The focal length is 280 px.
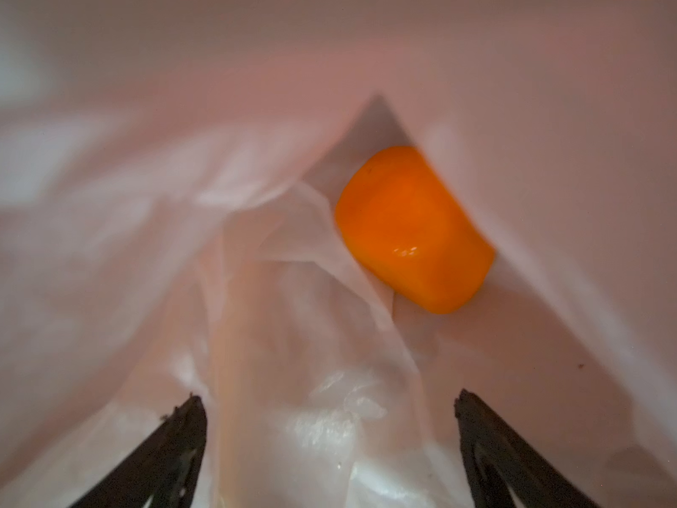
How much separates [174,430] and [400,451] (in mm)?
112

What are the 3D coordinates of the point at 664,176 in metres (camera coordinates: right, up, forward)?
(0.150, 0.034, 0.132)

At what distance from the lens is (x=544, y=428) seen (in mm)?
126

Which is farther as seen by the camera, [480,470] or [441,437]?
[441,437]

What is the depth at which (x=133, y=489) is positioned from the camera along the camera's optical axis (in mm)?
61

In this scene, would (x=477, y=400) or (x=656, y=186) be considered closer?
(x=477, y=400)

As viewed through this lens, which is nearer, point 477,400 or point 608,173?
point 477,400

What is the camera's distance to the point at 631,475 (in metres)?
0.111

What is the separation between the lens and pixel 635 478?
110 mm

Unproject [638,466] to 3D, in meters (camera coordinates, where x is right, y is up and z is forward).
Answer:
(0.113, -0.075, 0.111)

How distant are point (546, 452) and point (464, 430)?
0.062 m

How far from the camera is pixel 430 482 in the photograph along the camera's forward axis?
13.6 cm

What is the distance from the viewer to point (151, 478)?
0.218ft

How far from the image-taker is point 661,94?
5.63 inches

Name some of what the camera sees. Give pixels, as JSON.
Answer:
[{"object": "orange", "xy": [413, 229]}, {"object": "bag", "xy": [112, 229]}]

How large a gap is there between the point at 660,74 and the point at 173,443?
0.840ft

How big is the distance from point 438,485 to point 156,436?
12.4 cm

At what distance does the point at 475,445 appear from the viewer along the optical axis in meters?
0.086
